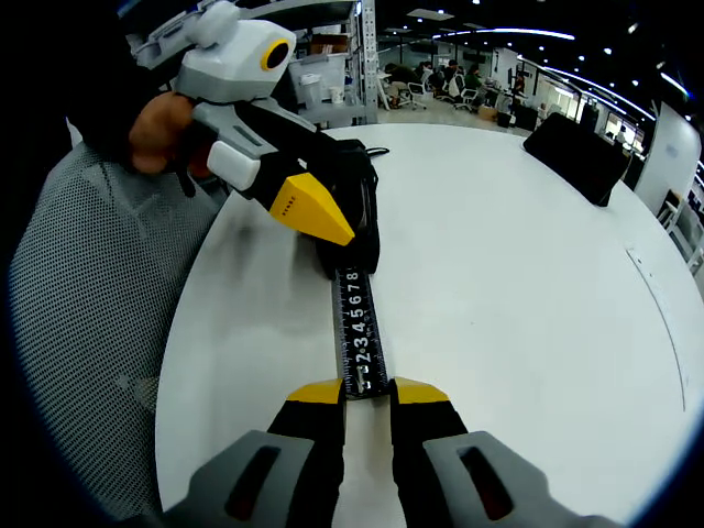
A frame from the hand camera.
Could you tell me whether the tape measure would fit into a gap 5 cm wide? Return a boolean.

true

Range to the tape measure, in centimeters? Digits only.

11.4

